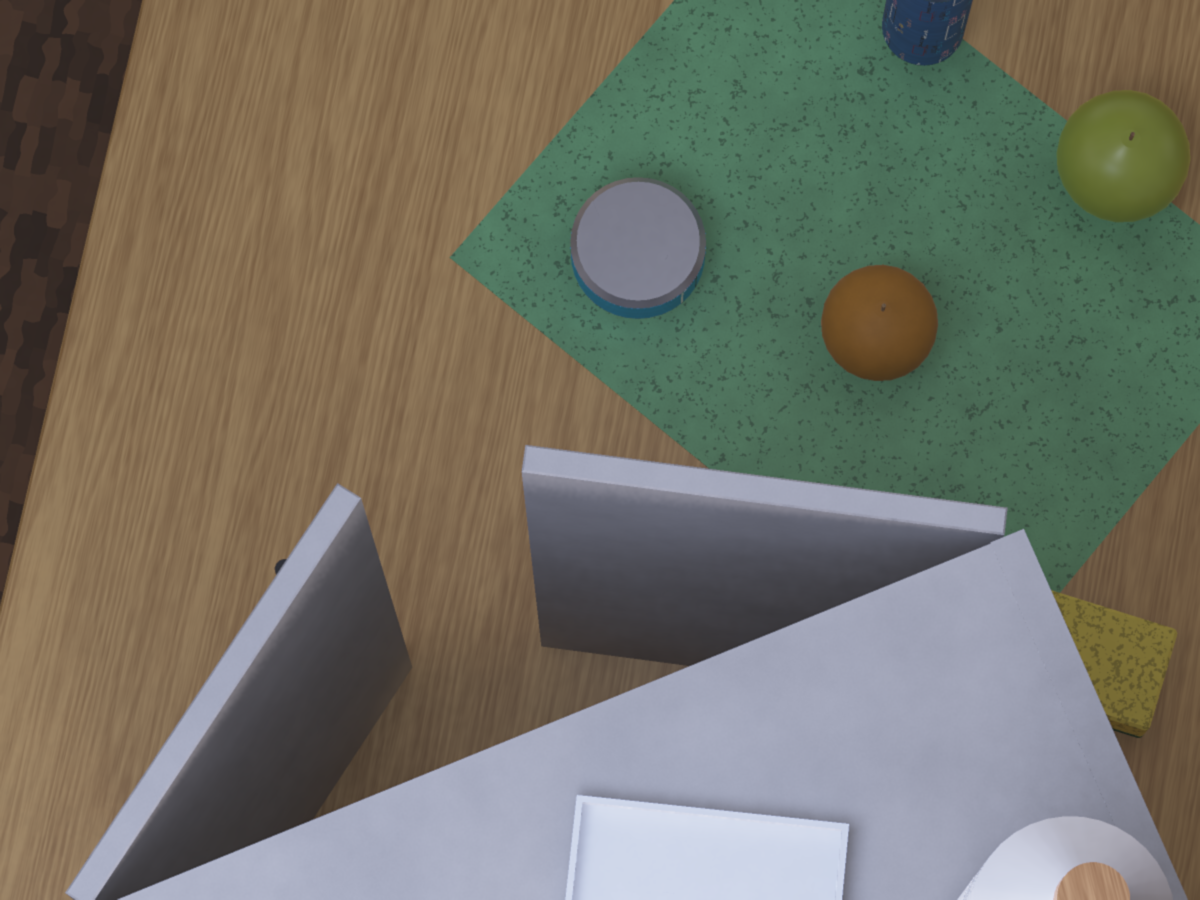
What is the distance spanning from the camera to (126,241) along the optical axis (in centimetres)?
259.2

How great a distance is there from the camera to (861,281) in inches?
99.22

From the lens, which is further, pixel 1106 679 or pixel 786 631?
pixel 1106 679

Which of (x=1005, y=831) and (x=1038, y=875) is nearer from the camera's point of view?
(x=1038, y=875)

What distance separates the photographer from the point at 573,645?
8.241ft

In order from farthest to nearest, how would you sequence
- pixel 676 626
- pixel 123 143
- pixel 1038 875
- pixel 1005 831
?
pixel 123 143, pixel 676 626, pixel 1005 831, pixel 1038 875

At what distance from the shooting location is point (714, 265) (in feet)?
8.483

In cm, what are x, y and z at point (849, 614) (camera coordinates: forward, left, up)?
(201.3, -12.3, -8.1)

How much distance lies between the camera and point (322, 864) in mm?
1987

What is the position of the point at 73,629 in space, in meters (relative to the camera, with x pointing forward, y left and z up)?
(2.538, 0.327, -0.112)

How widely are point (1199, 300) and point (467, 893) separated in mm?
804

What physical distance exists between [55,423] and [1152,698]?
27.72 inches

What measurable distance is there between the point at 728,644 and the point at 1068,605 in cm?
22.2

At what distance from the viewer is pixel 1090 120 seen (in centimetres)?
253.4

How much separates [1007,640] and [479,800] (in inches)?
10.68

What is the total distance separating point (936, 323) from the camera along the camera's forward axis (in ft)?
8.307

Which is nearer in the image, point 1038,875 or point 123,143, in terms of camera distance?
point 1038,875

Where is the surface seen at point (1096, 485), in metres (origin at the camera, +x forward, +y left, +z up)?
(2.554, -0.311, -0.022)

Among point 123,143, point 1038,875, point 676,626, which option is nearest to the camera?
point 1038,875

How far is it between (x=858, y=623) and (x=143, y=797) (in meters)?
0.361

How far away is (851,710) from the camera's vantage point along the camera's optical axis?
6.569ft

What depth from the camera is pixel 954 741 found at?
1.999 meters

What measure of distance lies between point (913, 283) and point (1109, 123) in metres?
0.157
